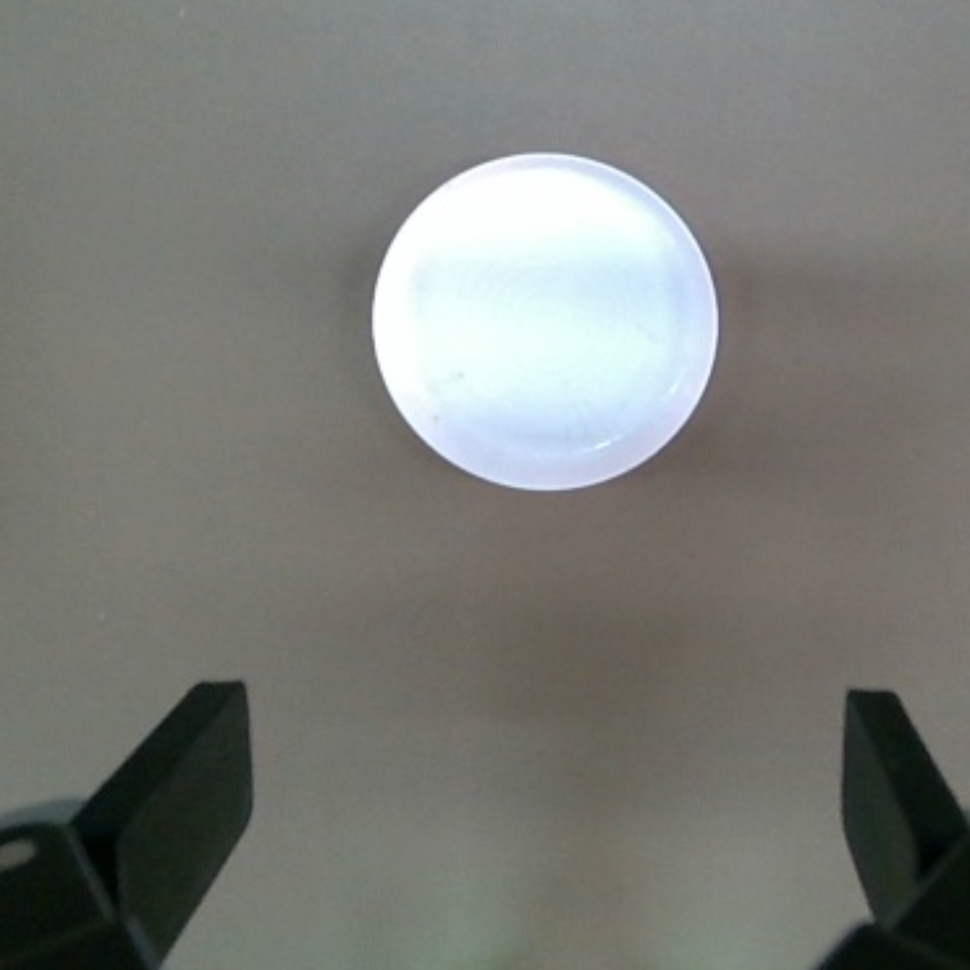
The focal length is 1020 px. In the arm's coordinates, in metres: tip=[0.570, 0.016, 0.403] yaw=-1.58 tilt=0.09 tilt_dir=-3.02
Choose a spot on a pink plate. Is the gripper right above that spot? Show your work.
Pink plate: at (543, 323)
Where the gripper would land: (587, 308)
Error right in the image ≈ -0.024 m
Error up in the image ≈ -0.008 m
Image right, in the arm's axes = (cos(yaw), sin(yaw)) = (cos(-1.58), sin(-1.58)) = (-0.009, -1.000)
Image up, in the arm's axes = (-sin(yaw), cos(yaw)) = (1.000, -0.009)
Move = error right · image right + error up · image up = -0.024 · (-0.009, -1.000) + (-0.008) · (1.000, -0.009) = (-0.008, 0.024) m
Goal = tip + move = (0.570, 0.016) + (-0.008, 0.024) = (0.562, 0.040) m
Length of the move = √((-0.008)² + 0.024²) = 0.025 m
Lined up (within 0.02 m)? 0.025 ≥ 0.02, so no
